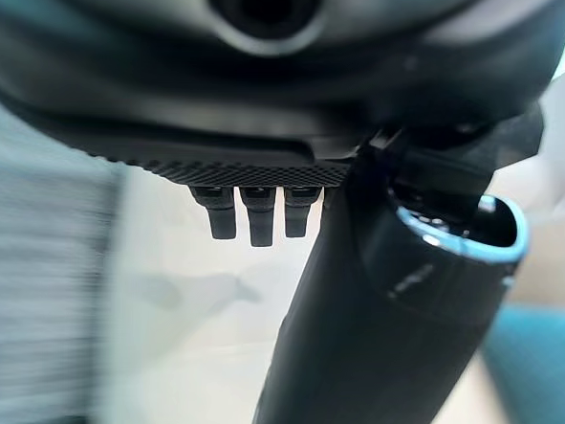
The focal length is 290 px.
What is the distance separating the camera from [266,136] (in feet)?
0.216

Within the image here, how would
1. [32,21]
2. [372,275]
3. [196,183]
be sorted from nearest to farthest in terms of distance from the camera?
[32,21]
[372,275]
[196,183]

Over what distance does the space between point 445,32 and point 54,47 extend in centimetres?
6.5

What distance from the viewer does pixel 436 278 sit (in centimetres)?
6.0

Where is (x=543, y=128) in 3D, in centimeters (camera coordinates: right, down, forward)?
(6.3, -2.0, 6.8)

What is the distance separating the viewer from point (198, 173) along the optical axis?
0.085m

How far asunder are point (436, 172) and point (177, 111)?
5.6 cm

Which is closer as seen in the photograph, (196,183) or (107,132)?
(107,132)

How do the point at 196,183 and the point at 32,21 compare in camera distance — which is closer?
the point at 32,21

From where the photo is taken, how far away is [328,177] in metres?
0.084

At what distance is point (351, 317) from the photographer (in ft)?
0.244

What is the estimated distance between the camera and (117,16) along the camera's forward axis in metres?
0.047

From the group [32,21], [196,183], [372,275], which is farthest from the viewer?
[196,183]

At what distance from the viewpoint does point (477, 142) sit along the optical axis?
6.1 cm

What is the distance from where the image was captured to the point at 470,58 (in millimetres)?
50

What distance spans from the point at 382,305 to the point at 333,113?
0.151 ft

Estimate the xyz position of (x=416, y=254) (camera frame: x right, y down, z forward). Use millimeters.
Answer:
(28, 9, 60)

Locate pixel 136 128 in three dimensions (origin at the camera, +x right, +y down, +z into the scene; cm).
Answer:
(-3.2, -1.8, 6.4)

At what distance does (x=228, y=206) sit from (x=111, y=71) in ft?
0.266

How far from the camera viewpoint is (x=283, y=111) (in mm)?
61

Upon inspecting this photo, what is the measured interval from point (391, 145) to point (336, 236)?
0.086 ft

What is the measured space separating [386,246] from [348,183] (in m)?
0.018
